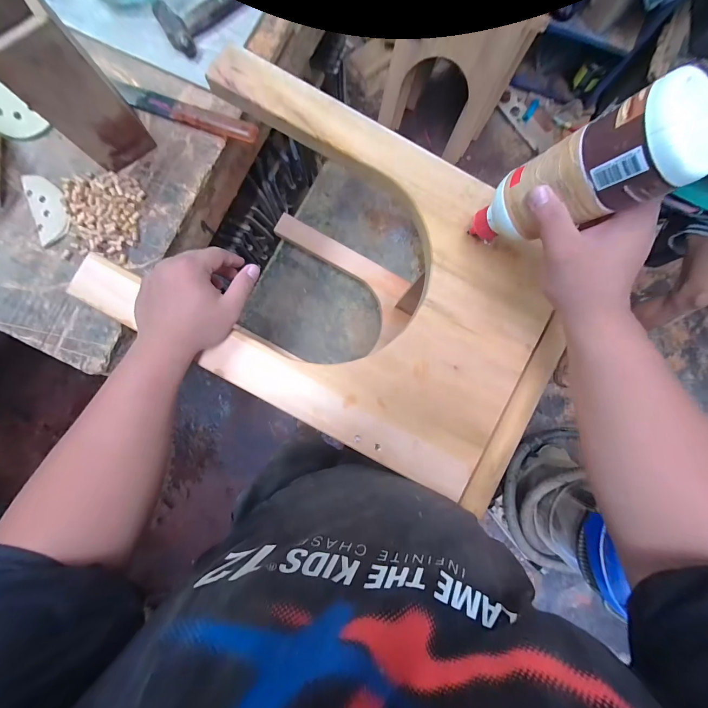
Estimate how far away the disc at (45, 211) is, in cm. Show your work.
Edges: (25, 174), (48, 247)
Physical size ~ 12.3 cm
Apparent size = sqrt((48 - 25)**2 + (247 - 174)**2) = 77 px
Focal length ~ 310 px
Depth = focal length * physical size / apparent size = 310 * 12.3 / 77 = 49.5 cm
